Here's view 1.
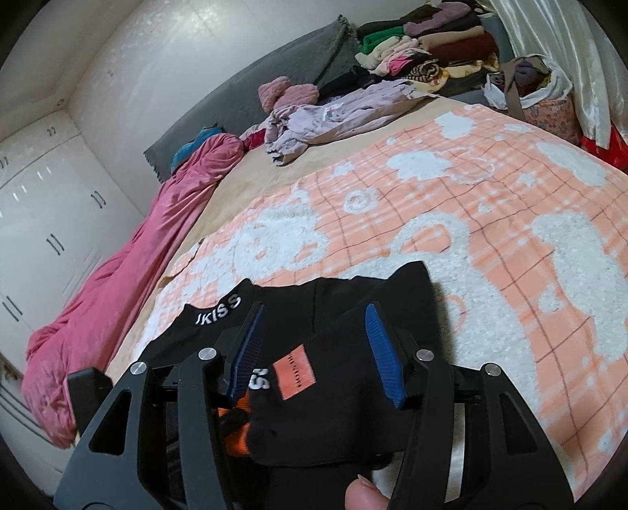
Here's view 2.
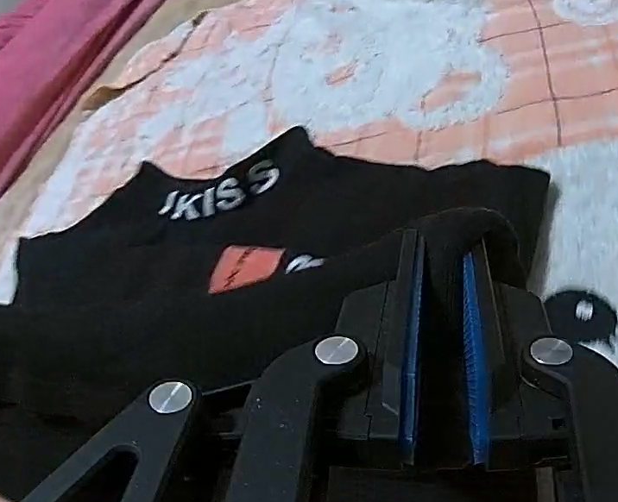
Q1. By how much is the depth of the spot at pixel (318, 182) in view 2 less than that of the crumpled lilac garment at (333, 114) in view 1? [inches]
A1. 20.2

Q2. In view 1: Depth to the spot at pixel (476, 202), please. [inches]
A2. 9.6

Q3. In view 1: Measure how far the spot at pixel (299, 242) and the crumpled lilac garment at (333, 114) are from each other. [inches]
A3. 26.1

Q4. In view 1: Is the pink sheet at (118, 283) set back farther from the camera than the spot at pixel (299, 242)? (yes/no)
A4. Yes

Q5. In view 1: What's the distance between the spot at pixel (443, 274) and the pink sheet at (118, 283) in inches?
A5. 35.8

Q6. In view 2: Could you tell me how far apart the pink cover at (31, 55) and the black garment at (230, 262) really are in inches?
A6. 25.9

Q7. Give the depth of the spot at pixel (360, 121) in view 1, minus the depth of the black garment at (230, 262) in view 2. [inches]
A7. 14.1

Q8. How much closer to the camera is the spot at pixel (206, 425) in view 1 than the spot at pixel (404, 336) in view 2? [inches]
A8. 1.6

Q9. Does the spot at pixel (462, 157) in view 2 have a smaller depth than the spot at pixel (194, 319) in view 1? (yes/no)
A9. Yes

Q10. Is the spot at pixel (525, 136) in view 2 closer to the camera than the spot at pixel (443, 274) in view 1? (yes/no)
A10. No

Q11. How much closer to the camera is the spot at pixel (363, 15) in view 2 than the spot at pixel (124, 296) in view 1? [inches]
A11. 7.6

